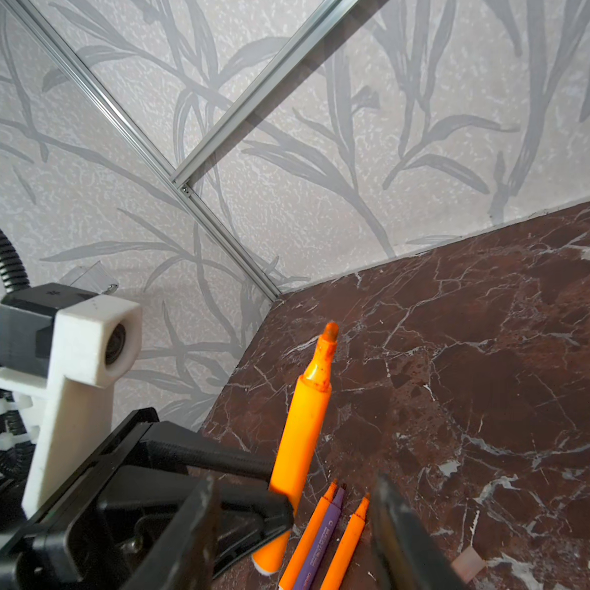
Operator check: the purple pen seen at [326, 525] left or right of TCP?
Pretty sure it's right.
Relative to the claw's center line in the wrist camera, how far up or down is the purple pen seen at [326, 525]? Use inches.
Nudge it 11.5 inches down.
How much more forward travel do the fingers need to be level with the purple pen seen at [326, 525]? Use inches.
Close to 6.4 inches.
